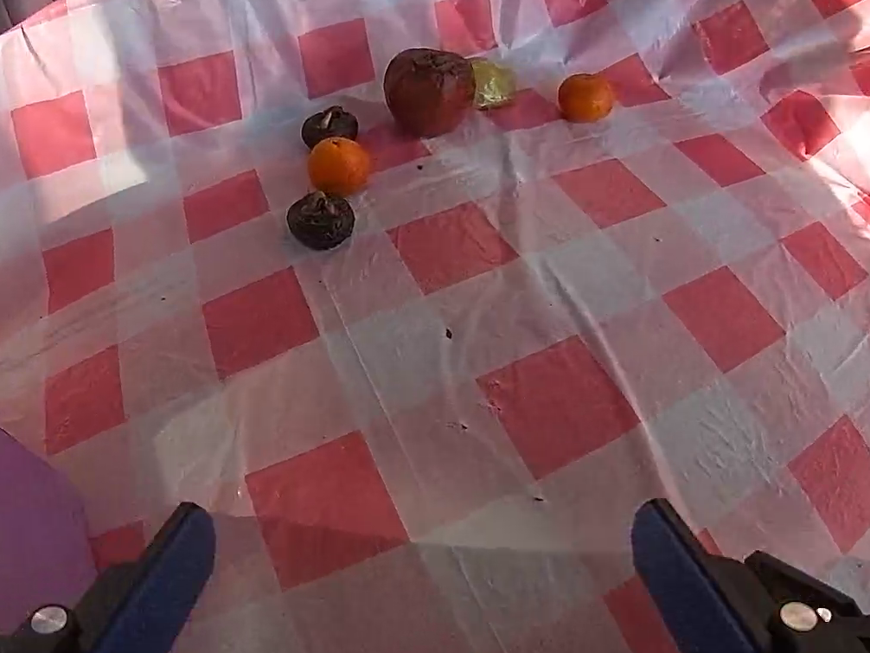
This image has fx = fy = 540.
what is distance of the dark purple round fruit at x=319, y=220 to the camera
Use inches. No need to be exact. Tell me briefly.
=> 11 inches or so.
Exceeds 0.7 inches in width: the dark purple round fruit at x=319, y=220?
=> Yes
